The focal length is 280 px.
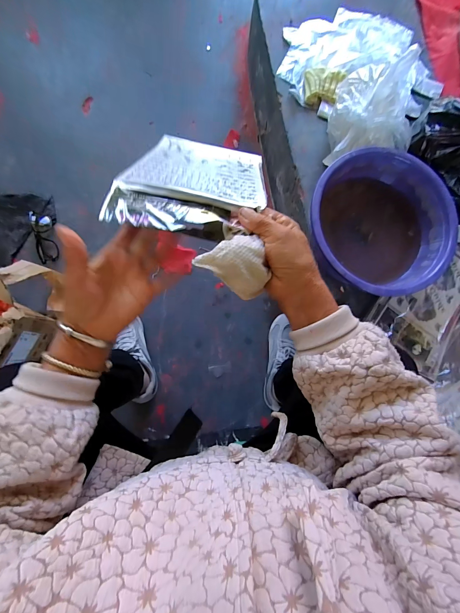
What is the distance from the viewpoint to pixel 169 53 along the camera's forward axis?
2.783ft

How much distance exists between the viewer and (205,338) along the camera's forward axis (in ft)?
2.446

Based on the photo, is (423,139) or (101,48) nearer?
(423,139)

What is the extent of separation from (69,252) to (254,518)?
25.3 cm

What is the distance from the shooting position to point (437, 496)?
210 mm

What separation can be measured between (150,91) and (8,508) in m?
1.000

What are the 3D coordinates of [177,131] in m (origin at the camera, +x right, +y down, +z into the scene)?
(-0.154, -0.512, 0.815)

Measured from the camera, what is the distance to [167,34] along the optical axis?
0.863 meters

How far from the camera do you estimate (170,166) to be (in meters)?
0.363

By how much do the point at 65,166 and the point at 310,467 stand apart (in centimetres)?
92.4

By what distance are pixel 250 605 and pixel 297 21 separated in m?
1.034

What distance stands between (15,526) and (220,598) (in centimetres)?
18.6

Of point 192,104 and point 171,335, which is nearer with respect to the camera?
point 171,335

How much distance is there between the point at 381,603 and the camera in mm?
143

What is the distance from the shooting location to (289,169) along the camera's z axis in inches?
26.24

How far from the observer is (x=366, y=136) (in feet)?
1.834

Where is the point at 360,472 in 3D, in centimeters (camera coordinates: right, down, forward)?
(12.4, 15.7, 26.4)

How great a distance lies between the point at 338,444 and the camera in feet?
0.941

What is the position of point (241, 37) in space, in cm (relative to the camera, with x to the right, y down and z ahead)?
(3.6, -84.4, 87.6)

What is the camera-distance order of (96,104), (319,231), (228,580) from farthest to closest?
(96,104), (319,231), (228,580)

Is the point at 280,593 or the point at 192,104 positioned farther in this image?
the point at 192,104

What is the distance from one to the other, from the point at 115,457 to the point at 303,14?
1030 millimetres

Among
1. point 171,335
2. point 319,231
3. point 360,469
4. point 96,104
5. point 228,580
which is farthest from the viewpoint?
point 96,104
